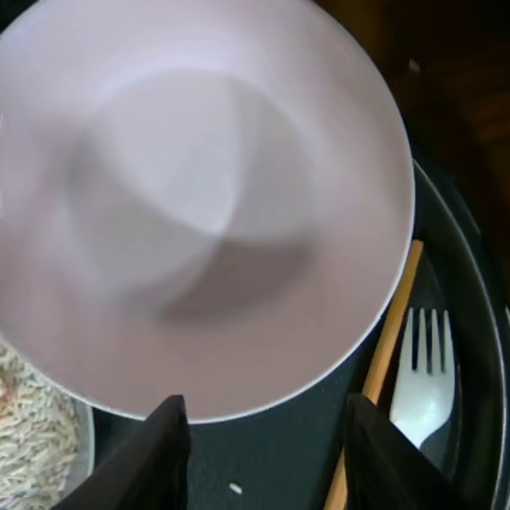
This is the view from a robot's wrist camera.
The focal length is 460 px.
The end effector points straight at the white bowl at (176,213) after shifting 0.03m left and 0.01m up.
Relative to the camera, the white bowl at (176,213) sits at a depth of 0.16m.
